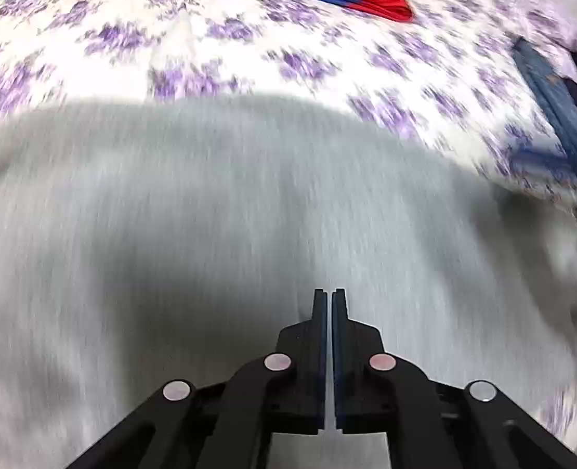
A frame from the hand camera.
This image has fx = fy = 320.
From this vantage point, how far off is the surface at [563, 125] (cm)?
38.6

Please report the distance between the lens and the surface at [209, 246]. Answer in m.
0.149

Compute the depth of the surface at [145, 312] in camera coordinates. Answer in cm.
12.8

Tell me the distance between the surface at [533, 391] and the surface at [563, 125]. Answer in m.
0.480

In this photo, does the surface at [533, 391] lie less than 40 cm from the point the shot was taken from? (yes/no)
yes

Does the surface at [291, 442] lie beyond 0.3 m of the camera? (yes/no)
no

